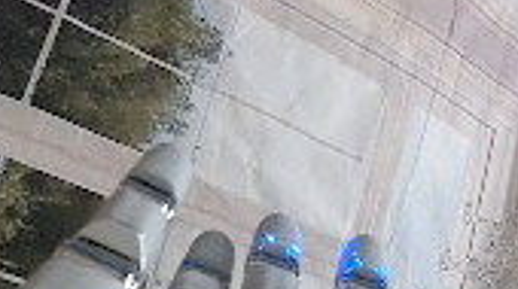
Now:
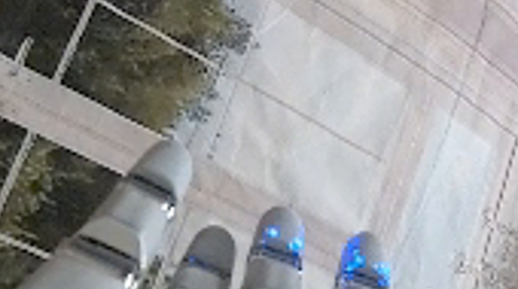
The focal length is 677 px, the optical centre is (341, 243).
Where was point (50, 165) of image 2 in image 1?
[24, 190]
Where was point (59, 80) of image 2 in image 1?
[29, 101]
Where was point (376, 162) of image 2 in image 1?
[357, 164]
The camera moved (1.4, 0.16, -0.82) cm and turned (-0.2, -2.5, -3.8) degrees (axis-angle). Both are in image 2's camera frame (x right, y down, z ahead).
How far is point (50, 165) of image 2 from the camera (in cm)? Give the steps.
Same point in image 1: (24, 190)
Lens distortion: small, but non-square pixels can throw off triangulation
Depth ≈ 52.3 cm
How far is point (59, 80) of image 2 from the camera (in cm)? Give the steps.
Same point in image 1: (29, 101)
Lens distortion: small, but non-square pixels can throw off triangulation
Depth ≈ 53.2 cm
